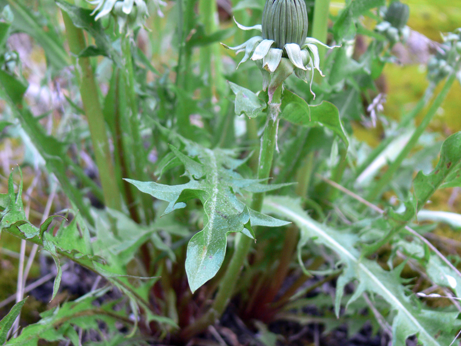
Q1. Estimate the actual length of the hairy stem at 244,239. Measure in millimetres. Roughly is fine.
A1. about 80 millimeters

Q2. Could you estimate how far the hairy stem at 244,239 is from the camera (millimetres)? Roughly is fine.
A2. about 170 millimeters

